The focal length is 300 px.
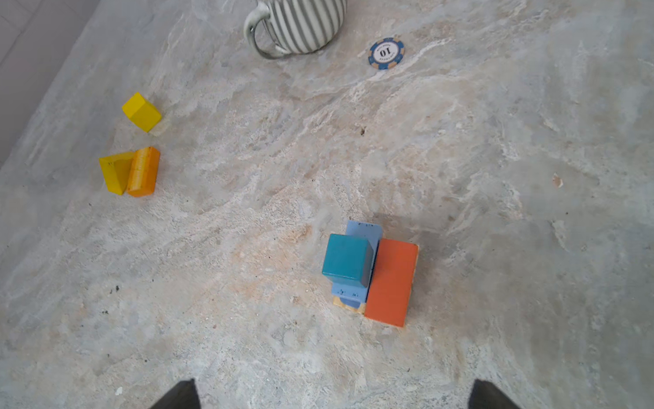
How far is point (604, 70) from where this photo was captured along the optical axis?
0.876ft

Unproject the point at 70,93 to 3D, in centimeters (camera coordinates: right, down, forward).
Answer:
(-42.9, -17.3, 52.3)

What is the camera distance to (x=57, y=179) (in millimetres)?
449

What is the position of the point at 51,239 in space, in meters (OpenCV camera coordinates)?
(-0.371, 0.044, 0.404)

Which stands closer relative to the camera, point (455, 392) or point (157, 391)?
point (455, 392)

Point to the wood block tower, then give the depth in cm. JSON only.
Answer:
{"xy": [370, 274], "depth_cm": 22.6}

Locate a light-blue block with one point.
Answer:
[365,229]

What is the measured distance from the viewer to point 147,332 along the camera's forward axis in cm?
30.5

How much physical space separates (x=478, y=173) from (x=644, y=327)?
0.150 m

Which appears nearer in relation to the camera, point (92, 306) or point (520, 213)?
point (520, 213)

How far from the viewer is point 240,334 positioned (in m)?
0.274

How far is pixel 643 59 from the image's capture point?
261mm

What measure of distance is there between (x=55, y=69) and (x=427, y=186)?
0.735 metres

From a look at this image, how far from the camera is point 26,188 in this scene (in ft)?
1.521

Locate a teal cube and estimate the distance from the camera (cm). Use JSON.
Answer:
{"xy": [346, 260], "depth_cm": 20.9}

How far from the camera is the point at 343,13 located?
35.3 cm

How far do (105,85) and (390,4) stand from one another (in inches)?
17.85

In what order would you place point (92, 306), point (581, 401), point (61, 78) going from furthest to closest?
point (61, 78), point (92, 306), point (581, 401)

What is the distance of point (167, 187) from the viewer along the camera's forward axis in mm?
375

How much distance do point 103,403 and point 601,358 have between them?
43.3 cm
